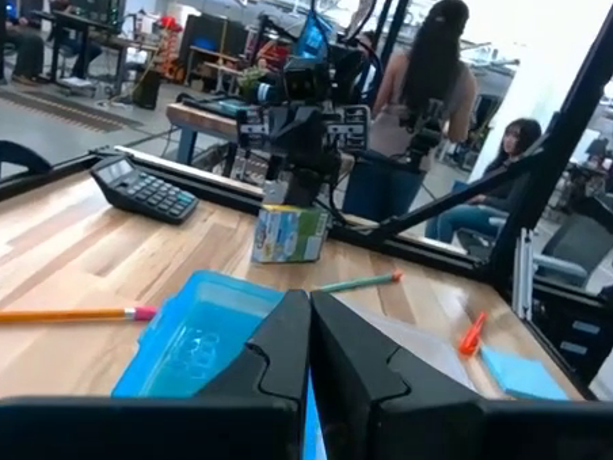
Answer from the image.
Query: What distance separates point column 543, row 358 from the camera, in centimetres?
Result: 57.4
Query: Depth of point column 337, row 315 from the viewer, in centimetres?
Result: 8.9
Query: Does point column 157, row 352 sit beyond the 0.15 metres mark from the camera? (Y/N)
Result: Y
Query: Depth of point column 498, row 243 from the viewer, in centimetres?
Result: 77.8
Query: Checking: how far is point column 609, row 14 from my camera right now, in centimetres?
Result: 66.0
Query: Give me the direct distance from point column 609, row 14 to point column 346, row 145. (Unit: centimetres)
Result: 44.0
